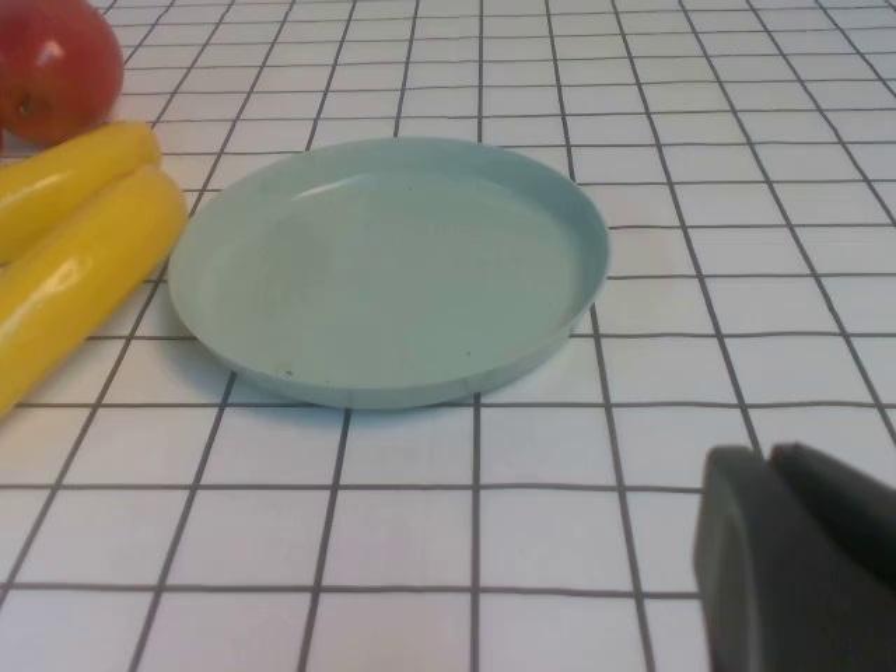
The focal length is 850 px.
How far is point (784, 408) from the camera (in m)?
0.32
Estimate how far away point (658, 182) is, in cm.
45.1
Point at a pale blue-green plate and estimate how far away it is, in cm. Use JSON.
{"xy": [406, 272], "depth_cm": 39.1}
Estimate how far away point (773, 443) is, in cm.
30.9
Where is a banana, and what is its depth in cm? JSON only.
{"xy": [79, 272], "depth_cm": 33.2}
